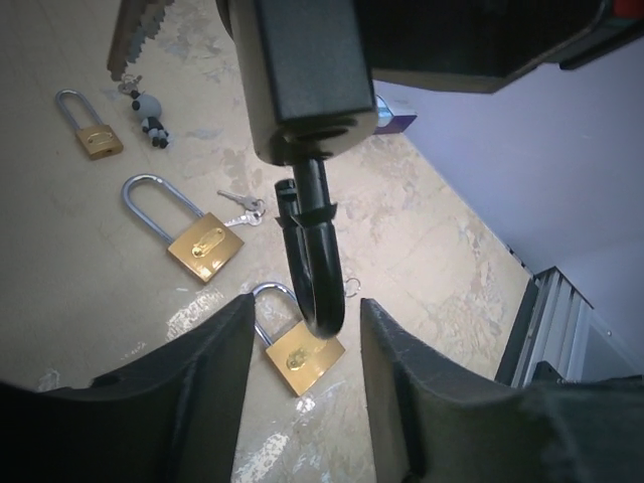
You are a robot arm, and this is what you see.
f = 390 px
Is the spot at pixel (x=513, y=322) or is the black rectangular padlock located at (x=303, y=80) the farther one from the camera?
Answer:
spot at pixel (x=513, y=322)
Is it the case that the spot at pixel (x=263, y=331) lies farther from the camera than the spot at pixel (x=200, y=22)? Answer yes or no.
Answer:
no
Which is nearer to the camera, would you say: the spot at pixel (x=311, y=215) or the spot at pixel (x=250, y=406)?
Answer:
spot at pixel (x=311, y=215)
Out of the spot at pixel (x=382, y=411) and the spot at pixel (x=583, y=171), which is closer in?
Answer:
spot at pixel (x=382, y=411)
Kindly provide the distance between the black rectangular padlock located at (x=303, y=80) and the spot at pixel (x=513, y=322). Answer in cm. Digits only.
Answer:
56.6
